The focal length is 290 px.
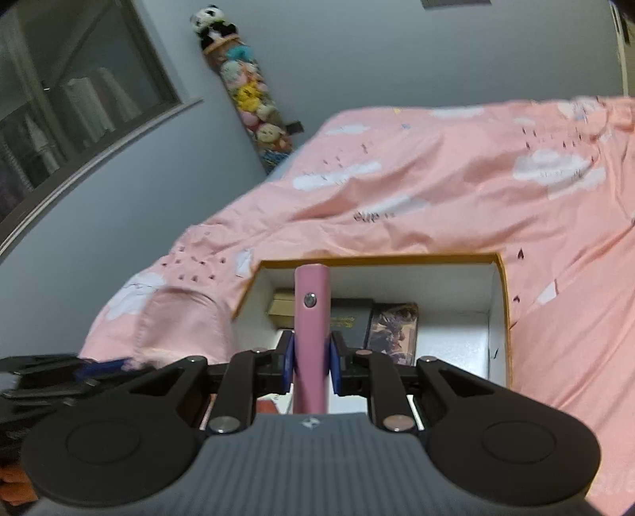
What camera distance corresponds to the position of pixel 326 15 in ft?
4.309

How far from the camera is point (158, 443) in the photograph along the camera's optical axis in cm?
4.5

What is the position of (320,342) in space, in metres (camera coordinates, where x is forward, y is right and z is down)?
(0.124, 0.003, 0.031)

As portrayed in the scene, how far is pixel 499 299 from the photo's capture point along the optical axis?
0.848ft

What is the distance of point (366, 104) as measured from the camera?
1681 mm

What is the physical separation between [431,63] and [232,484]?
75.41 inches

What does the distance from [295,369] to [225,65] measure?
2.065 m

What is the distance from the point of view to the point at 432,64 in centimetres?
133.5

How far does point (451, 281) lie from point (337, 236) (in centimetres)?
24.0

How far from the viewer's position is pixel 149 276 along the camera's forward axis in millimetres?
587

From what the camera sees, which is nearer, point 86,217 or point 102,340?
point 102,340

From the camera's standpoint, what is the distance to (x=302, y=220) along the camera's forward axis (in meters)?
0.582

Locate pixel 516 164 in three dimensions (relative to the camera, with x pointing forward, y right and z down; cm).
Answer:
(45.2, 39.4, -20.2)

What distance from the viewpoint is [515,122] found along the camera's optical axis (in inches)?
20.45

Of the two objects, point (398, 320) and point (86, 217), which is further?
point (86, 217)

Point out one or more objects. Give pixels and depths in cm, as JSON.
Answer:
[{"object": "pink wallet", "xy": [312, 318], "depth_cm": 12.6}, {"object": "box", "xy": [502, 285], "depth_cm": 24.1}]

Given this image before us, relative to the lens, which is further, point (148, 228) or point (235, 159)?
point (235, 159)

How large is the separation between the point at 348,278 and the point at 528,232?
29.3cm
